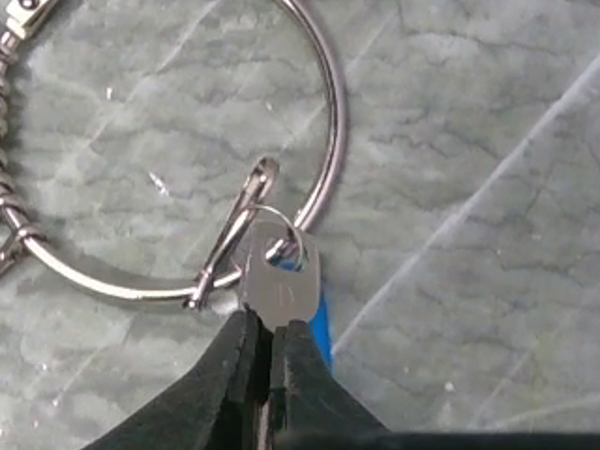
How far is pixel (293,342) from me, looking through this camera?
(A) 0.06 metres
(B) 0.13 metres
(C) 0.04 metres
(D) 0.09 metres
B
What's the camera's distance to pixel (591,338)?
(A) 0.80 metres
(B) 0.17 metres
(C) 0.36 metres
B
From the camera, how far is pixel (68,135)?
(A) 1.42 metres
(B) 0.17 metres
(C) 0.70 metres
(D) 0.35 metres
B
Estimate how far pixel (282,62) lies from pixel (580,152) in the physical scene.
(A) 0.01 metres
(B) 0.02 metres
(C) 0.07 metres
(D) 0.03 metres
C
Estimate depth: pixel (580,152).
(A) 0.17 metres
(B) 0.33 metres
A
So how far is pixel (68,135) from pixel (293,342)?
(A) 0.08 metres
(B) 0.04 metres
A
